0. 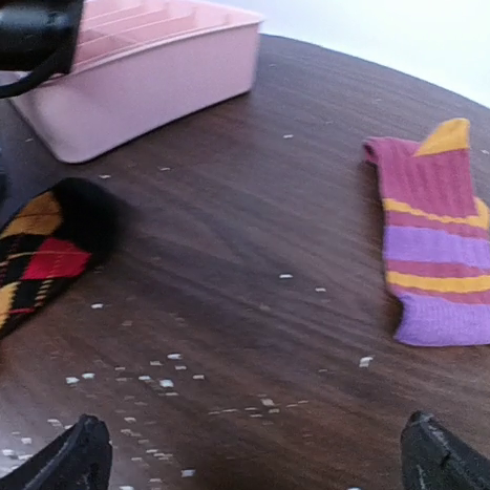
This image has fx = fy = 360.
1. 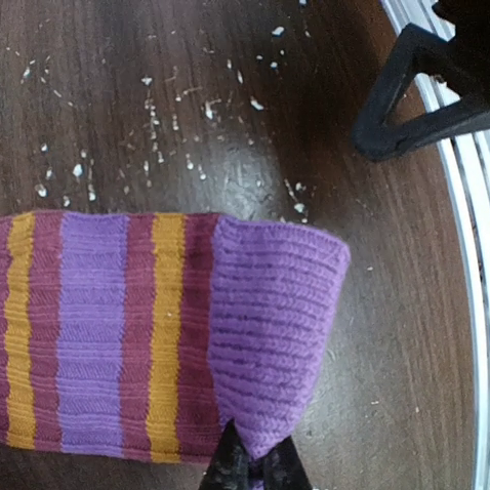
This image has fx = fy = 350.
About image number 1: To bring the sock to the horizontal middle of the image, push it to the right.
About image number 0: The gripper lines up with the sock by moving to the right.
